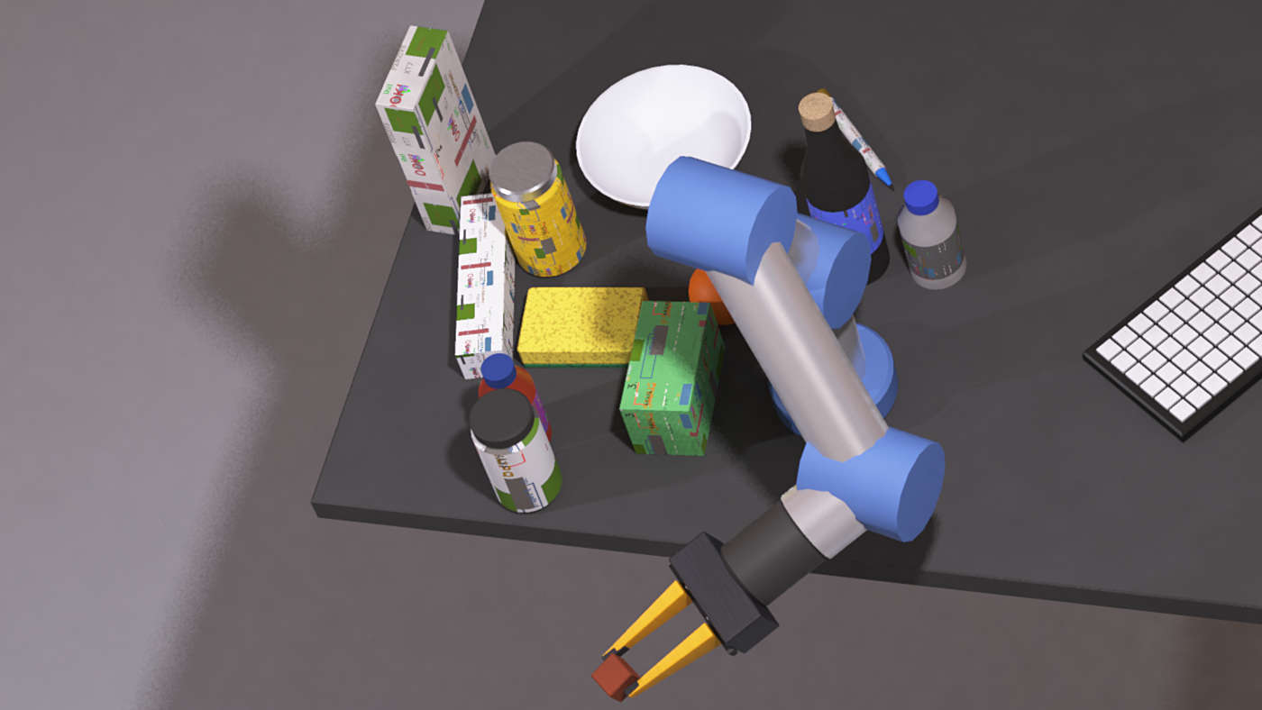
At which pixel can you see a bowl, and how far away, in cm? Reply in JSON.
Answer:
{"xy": [660, 129], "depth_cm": 390.8}

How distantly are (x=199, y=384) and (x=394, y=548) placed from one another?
14.86 inches

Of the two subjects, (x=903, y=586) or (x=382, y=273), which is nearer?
(x=903, y=586)

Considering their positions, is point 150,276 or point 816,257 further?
point 150,276

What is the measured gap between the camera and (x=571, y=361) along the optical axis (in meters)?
3.764

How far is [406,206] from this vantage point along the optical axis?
516.7cm

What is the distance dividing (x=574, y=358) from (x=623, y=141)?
0.837 feet

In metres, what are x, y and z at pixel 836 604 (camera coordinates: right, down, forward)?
(0.235, 0.286, 4.697)

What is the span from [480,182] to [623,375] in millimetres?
272

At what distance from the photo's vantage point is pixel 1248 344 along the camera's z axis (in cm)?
361.7

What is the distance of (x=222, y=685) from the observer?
4.807 metres

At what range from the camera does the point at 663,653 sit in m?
4.706

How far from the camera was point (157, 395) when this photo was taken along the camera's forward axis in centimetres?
507.6

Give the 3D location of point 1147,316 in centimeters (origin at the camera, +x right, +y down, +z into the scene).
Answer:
(46.1, -3.4, 365.7)

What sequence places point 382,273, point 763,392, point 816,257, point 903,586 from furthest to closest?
1. point 382,273
2. point 903,586
3. point 763,392
4. point 816,257

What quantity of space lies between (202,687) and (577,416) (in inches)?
47.63

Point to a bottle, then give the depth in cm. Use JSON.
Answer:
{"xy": [839, 180], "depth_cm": 364.0}

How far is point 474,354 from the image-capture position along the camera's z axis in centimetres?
375.8

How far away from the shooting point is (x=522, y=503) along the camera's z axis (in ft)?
12.047
